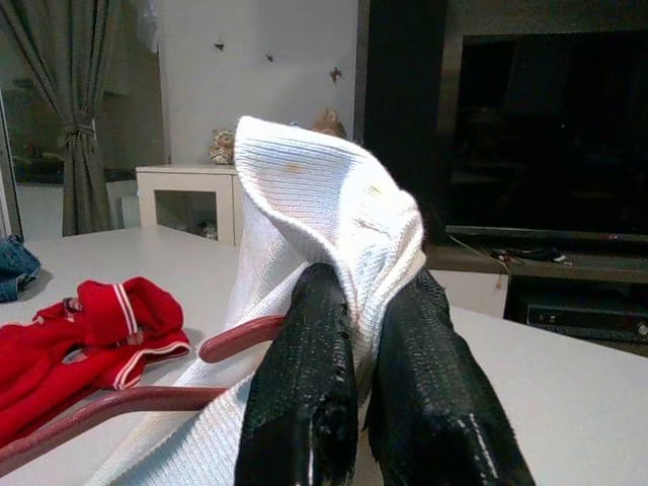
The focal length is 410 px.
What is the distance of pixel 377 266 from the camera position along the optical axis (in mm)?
79

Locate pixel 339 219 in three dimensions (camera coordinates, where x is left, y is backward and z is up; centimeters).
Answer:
(-0.4, -9.5, 0.5)

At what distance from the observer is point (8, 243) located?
30.87 inches

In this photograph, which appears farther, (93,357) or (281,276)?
(93,357)

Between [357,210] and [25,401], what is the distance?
43.6 cm

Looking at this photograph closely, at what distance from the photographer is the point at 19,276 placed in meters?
0.711

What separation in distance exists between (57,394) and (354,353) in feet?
1.424

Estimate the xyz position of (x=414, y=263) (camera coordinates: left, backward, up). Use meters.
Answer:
(-0.018, -0.080, -0.005)

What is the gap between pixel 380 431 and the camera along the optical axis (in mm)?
66

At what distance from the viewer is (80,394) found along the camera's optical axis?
0.419m

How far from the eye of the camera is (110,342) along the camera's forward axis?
45.0 centimetres

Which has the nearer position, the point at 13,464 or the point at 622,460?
the point at 13,464

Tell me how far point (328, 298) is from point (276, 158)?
0.043 m

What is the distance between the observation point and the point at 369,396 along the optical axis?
7.3 cm

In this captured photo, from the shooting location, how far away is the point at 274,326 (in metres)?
0.091

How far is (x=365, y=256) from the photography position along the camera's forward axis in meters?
0.082

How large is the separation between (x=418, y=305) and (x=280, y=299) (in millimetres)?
40

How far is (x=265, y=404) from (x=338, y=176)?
5.9 centimetres

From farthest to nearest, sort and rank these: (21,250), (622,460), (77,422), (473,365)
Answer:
(21,250)
(622,460)
(77,422)
(473,365)

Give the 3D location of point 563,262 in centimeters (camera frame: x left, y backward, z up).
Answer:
(-74.7, -125.5, -7.5)

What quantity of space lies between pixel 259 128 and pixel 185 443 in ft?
0.243

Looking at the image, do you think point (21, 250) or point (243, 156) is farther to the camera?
point (21, 250)

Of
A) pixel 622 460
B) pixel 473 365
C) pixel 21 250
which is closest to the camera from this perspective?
pixel 473 365
